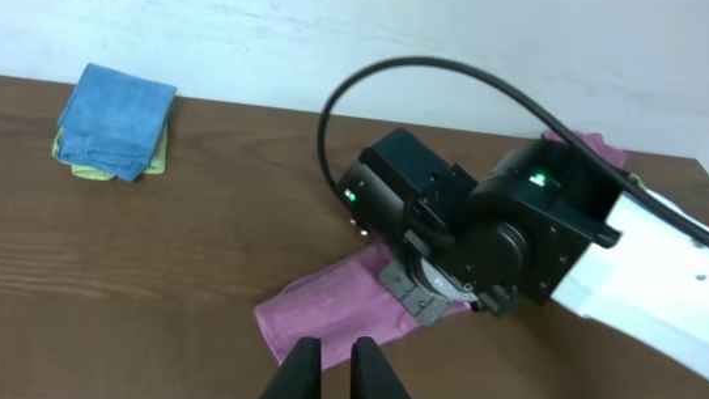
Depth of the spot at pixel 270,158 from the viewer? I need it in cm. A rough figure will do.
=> Estimated at 65 centimeters.
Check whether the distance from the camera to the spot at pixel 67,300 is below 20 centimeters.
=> no
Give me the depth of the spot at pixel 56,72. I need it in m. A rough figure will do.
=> 0.64 meters.
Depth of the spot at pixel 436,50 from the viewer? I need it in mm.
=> Maybe 694 millimeters.
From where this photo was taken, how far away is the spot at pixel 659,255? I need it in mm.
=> Roughly 201 millimeters from the viewpoint.
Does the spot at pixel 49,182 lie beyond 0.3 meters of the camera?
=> yes
